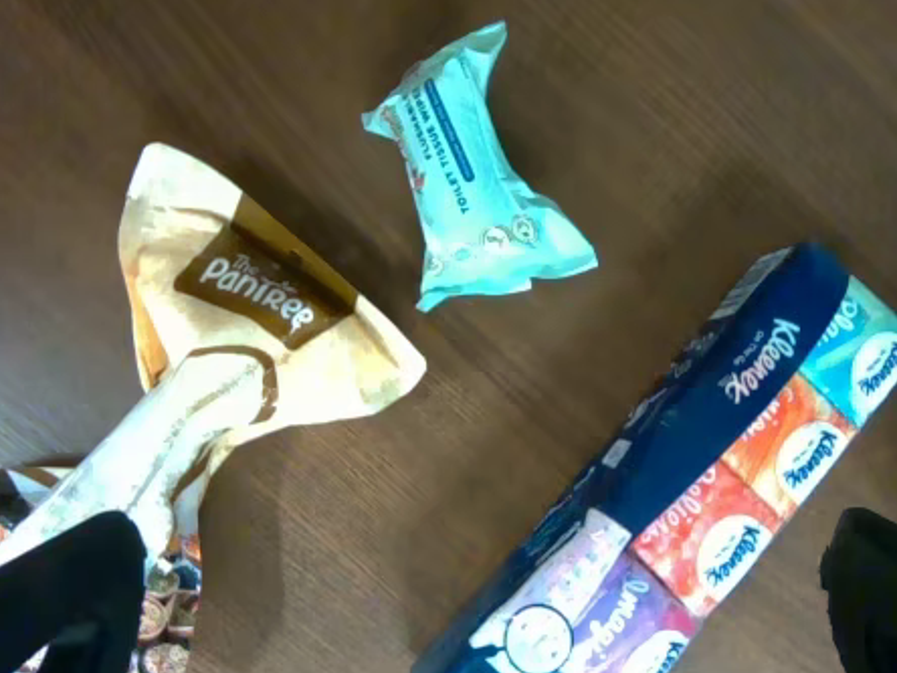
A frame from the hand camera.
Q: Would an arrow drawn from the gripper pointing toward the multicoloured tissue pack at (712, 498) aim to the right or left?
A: Right.
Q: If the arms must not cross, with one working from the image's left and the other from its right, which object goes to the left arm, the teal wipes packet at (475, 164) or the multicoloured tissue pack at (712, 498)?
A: The teal wipes packet.
